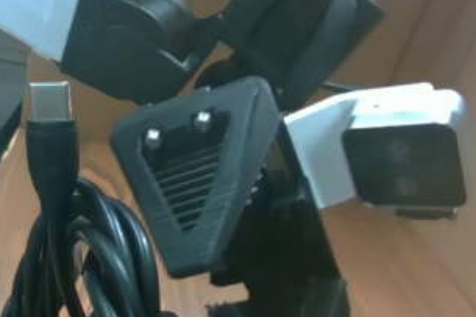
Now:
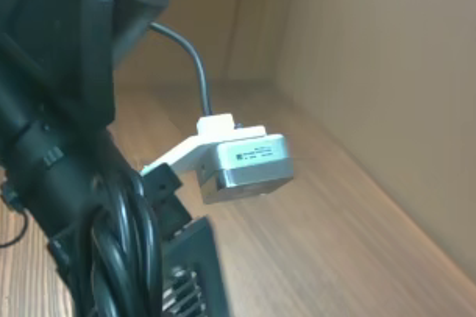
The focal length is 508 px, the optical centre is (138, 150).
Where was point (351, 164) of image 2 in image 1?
[468, 311]
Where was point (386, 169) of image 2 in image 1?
out of view
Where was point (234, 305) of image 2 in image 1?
out of view
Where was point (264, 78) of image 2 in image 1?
hidden
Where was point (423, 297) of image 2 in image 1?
out of view
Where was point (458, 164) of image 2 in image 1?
out of view
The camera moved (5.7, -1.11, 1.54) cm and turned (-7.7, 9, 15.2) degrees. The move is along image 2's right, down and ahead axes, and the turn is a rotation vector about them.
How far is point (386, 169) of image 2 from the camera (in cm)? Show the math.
Match in image 1: out of view, so can't triangulate
Estimated depth ≈ 81.1 cm
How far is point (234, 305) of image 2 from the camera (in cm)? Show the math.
Match in image 1: out of view, so can't triangulate
Estimated depth ≈ 61.3 cm
